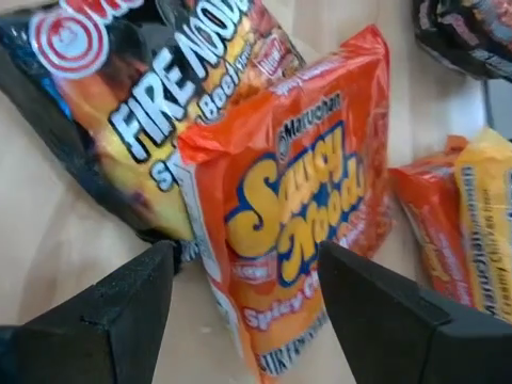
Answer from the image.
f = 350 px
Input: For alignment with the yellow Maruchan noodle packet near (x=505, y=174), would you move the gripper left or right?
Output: From what I can see, right.
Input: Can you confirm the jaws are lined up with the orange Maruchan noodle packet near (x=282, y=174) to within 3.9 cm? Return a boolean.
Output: true
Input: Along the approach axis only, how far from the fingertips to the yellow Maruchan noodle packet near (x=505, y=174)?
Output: Around 10.1 cm forward.
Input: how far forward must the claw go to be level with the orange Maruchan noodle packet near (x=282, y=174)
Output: Around 1.1 cm to go.
